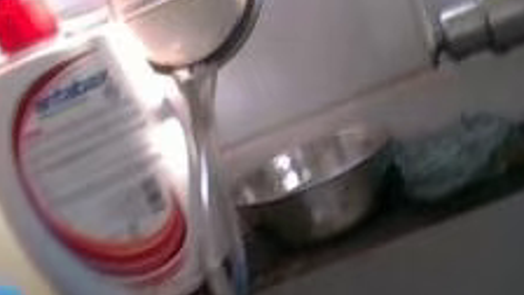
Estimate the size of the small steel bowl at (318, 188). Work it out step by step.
True size ≈ 7.4 cm
Edges: (243, 214), (390, 165)
Size in pixels = √((390 - 243)² + (214 - 165)²) = 155 px
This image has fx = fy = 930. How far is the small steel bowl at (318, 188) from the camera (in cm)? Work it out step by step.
Depth = focal length · true size / size in pixels = 930 · 7.4 / 155 = 44.4 cm
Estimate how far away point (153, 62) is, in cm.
45.1
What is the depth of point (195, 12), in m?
0.446
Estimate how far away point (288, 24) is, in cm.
47.4
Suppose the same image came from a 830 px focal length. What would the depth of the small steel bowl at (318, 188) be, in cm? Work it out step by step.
Depth = focal length · true size / size in pixels = 830 · 7.4 / 155 = 39.6 cm
